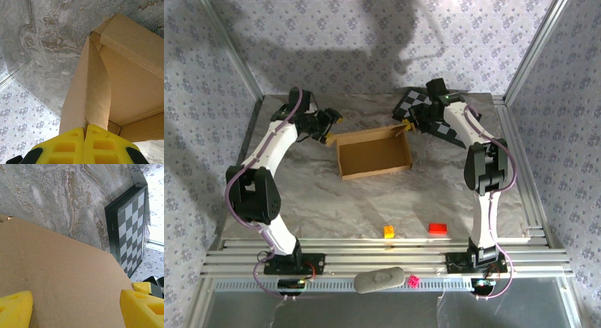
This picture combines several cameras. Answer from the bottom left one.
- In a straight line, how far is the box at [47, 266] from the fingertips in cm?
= 4.5
